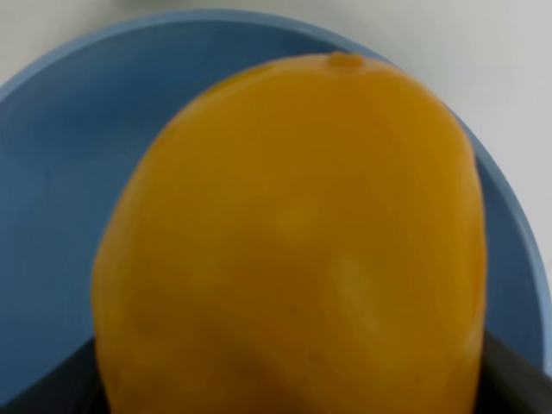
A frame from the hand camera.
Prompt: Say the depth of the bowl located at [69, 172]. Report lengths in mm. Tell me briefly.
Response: Its depth is about 213 mm.

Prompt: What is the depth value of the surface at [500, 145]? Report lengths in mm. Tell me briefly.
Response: Somewhere near 228 mm.

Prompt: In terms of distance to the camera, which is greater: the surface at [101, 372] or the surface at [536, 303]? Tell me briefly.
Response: The surface at [536, 303], it's more distant.

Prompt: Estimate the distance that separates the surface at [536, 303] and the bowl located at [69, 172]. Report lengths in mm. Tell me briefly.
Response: 173 mm

